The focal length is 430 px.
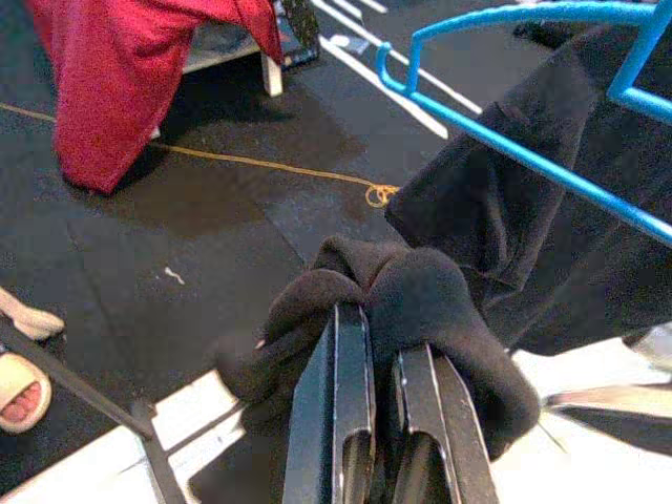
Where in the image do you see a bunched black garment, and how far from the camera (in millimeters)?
(420, 306), 89 millimeters

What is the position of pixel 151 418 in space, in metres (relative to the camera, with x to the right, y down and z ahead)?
(-0.349, 0.306, 0.795)

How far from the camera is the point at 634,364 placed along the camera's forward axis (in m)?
0.997

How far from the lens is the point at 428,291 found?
0.092 m

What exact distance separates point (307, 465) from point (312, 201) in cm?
111.2

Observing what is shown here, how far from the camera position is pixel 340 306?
0.303 feet

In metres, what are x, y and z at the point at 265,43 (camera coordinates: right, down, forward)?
(-0.185, -0.536, 1.070)

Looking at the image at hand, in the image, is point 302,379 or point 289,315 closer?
point 302,379

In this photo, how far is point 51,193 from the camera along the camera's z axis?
1.114 m

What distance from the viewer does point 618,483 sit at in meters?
0.837

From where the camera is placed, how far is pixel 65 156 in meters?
1.076

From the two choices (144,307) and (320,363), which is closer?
(320,363)

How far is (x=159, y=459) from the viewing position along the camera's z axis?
0.698 meters

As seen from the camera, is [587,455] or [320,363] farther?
[587,455]

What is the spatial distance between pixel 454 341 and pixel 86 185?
4.072 feet

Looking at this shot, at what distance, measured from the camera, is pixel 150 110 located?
1025 millimetres

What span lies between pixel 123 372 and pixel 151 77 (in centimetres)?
65.6

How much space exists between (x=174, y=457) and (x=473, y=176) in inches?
28.98
